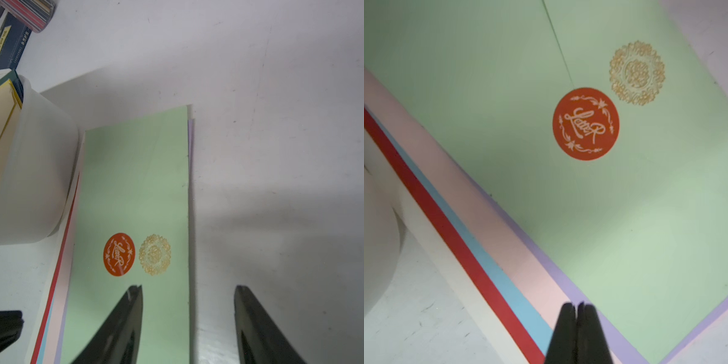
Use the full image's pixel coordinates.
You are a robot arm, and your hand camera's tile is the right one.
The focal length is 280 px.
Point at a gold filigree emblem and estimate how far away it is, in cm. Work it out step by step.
Pixel: (637, 72)
Opposite edges: (609, 63), (664, 81)
Size in the image = √((664 - 609)² + (81 - 63)²) = 58 px
Real size ≈ 2.7 cm
Depth = focal length × real size / size in the image = 280 × 2.7 / 58 = 13.0 cm
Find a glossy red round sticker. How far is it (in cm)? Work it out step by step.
Pixel: (586, 124)
Opposite edges: (552, 124), (619, 124)
Size in the image = 619 - 552 = 67 px
Real size ≈ 3.2 cm
Depth = focal length × real size / size in the image = 280 × 3.2 / 67 = 13.4 cm
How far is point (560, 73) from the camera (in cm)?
13.0
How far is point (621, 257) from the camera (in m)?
0.146
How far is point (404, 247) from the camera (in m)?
0.139
